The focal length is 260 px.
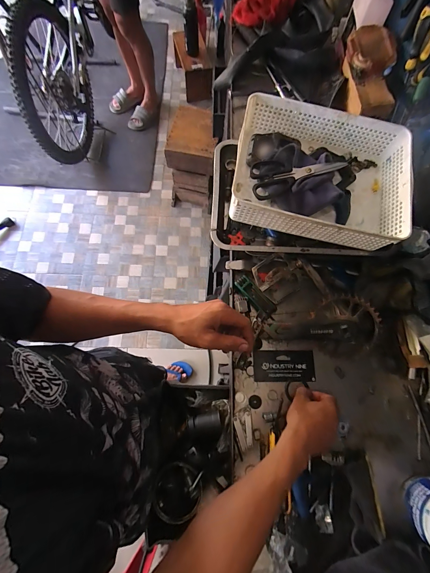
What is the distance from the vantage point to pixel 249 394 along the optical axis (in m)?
0.533

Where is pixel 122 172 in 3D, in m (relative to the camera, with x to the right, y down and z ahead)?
(-0.598, -0.739, 1.704)

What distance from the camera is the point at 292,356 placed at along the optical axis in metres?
0.558

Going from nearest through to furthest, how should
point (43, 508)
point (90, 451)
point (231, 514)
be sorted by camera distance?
point (43, 508), point (90, 451), point (231, 514)

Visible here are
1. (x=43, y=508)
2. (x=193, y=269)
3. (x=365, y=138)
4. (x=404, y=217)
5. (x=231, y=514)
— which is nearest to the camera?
(x=43, y=508)

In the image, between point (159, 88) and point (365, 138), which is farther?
point (159, 88)

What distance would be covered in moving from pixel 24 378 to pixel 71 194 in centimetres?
169.4

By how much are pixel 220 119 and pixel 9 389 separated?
125.0 centimetres

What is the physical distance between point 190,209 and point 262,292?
1.198 metres

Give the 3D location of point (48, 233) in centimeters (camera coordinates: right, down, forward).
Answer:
(-97.8, -31.4, 154.6)

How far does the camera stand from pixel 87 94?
5.111 feet

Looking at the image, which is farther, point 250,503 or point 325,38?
point 325,38

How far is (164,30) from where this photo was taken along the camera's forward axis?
208.8 cm

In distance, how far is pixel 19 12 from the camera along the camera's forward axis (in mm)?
1075

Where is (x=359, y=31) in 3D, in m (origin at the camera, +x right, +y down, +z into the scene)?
(0.378, -0.666, 0.687)

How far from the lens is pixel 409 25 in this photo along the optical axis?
61.5 centimetres

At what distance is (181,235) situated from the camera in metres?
1.576

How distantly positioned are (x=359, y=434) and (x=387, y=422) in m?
0.062

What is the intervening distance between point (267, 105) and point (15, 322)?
57.4 centimetres

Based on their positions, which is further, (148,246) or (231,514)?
(148,246)

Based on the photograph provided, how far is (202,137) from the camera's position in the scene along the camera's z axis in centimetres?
128.9

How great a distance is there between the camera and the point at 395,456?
516 mm

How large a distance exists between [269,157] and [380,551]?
71.9 cm
